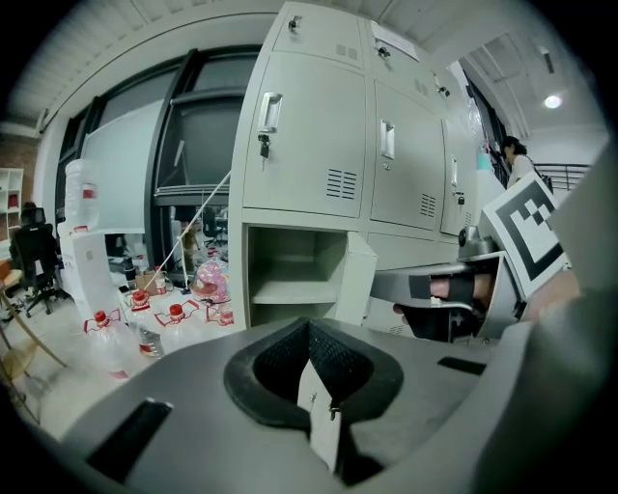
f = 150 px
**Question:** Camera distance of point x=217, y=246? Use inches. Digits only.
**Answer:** 51

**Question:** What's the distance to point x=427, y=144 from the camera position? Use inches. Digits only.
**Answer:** 12

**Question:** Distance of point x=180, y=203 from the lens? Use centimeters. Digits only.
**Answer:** 79

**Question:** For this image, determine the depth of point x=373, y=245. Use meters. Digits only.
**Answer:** 0.35

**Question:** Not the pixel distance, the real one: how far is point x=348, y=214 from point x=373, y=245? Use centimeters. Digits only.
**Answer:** 10

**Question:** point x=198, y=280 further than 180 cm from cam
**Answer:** No

